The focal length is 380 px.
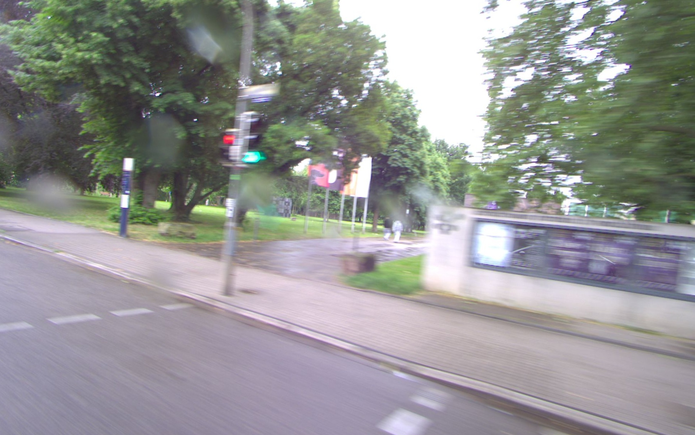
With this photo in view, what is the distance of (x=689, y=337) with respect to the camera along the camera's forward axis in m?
6.06

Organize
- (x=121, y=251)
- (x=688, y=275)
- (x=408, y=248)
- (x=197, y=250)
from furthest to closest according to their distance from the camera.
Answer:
(x=408, y=248) → (x=197, y=250) → (x=121, y=251) → (x=688, y=275)

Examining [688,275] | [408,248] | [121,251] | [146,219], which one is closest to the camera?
[688,275]

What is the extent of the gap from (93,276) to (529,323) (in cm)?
801

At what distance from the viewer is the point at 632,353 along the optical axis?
5427 mm

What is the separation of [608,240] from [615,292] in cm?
89

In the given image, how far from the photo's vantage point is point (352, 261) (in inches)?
371

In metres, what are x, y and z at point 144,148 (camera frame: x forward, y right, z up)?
(16.02, -8.48, 2.75)

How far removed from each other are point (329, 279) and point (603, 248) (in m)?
5.67

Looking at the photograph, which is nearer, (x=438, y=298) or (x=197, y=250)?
(x=438, y=298)

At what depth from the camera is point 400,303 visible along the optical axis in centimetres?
724

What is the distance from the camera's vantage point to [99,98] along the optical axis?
1677cm

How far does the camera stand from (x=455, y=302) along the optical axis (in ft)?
24.7

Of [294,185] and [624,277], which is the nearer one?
[624,277]

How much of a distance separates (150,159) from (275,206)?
36965mm

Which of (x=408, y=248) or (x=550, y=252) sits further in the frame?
(x=408, y=248)

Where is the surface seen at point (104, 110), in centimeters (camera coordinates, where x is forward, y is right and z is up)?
(1576, -996, 422)

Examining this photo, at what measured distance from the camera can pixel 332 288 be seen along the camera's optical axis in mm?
8177

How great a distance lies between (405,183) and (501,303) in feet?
104

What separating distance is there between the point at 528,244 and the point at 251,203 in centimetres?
1447

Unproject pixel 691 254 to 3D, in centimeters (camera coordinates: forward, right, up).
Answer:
(615, 562, -58)

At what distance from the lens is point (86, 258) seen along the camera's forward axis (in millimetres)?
8776

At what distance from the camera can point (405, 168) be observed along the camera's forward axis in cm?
3453
